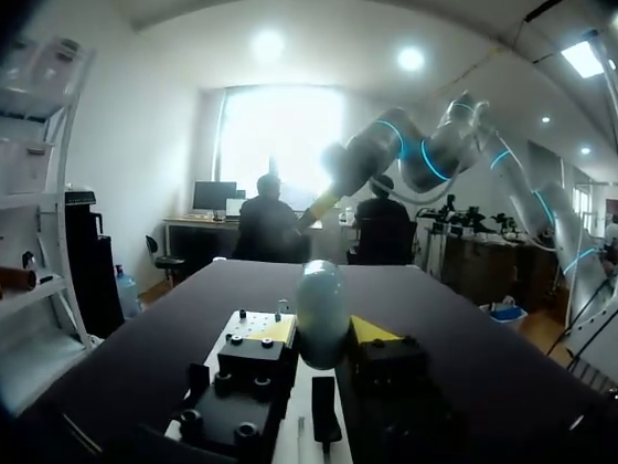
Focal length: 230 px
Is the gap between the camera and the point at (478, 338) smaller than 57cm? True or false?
true

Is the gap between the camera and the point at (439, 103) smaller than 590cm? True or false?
true

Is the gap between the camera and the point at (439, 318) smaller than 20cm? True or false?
false

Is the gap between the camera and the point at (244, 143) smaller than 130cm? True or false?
false

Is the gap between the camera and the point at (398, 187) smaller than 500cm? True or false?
true

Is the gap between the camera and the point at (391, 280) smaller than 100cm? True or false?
true

